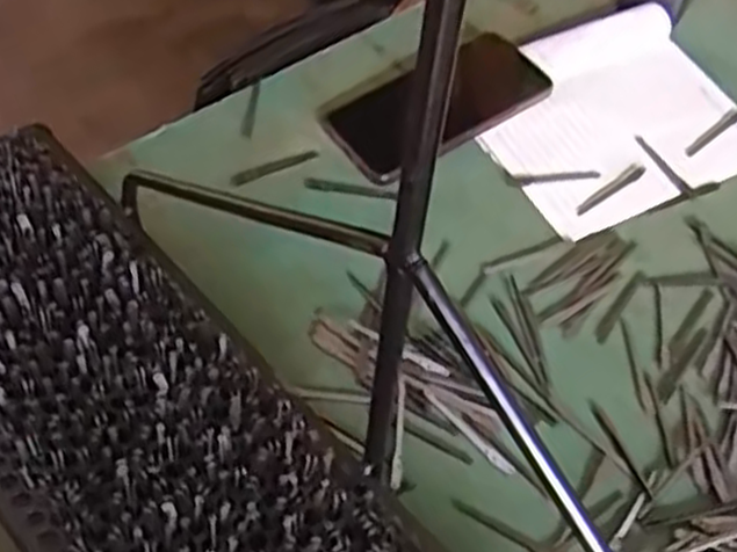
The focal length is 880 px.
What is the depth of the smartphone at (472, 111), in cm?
64.0
